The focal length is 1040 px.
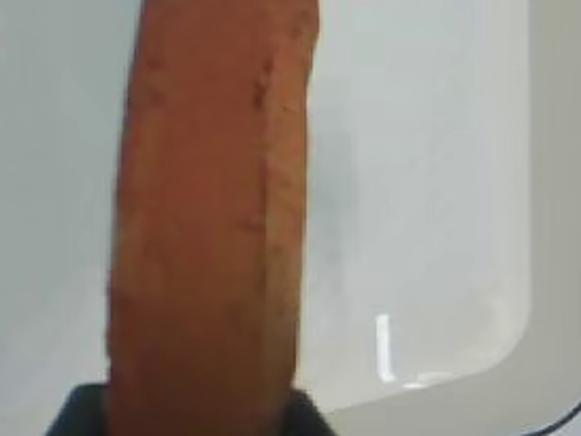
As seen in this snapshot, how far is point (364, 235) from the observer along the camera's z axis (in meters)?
0.283

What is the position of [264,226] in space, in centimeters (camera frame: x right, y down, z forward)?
(-0.2, 0.1, 9.0)

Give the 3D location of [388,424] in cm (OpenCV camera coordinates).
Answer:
(2.6, 5.6, 28.8)

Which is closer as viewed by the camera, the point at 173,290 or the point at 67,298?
the point at 173,290

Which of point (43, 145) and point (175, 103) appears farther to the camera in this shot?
point (43, 145)

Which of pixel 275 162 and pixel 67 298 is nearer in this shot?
pixel 275 162

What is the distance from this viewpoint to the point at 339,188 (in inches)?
10.88

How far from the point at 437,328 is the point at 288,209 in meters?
0.213

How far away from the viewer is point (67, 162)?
0.244 m

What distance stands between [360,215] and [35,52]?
0.320 ft

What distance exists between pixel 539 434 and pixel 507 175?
0.231 feet

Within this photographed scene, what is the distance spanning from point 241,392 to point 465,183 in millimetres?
209

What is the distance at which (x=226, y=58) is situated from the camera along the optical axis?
0.094 meters

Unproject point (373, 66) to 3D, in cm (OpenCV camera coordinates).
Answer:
(2.1, -3.9, 27.3)

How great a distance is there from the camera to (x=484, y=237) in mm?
299

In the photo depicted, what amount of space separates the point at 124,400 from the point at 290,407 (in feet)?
0.075

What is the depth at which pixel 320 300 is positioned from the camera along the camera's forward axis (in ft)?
0.923

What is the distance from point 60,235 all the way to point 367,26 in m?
0.094

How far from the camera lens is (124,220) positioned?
9.1 cm

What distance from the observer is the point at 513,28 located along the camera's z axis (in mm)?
288

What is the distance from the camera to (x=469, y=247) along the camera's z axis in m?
0.298
